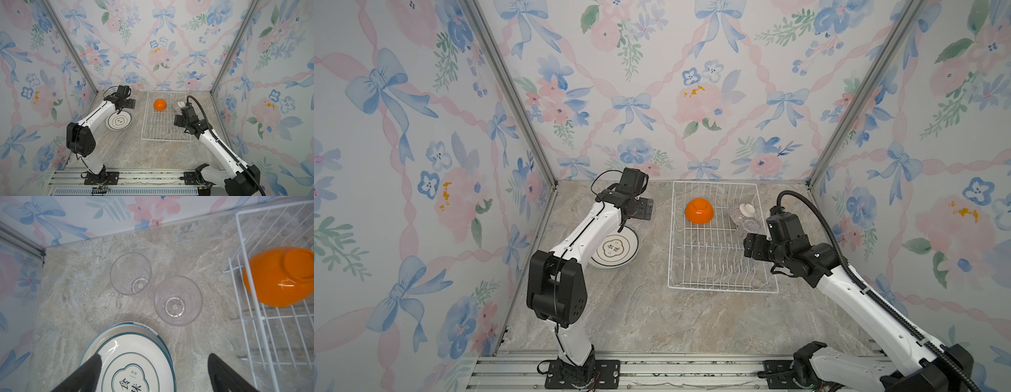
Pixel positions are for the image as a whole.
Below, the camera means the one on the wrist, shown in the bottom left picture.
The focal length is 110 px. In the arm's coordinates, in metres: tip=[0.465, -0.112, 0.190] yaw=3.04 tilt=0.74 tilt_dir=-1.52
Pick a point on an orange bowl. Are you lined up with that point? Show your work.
Orange bowl: at (278, 277)
Where the gripper would land if lowered vertically: (163, 341)
Gap right in the picture ≈ 0.207 m
Gap up in the picture ≈ 0.103 m
Picture right, in the arm's axes = (cos(yaw), sin(yaw)) = (cos(3.04), sin(3.04)) = (-0.995, 0.101)
Picture up, in the arm's axes = (-sin(yaw), cos(yaw)) = (-0.101, -0.995)
Move = gap right · picture right + gap up · picture up = 0.207 · (-0.995, 0.101) + 0.103 · (-0.101, -0.995) = (-0.216, -0.082) m
Goal = tip + move = (0.465, -0.112) + (-0.216, -0.082) = (0.249, -0.194) m
Distance to move = √((-0.216)² + (-0.082)²) = 0.231 m
Lined up (within 0.02 m)? 0.231 ≥ 0.02, so no
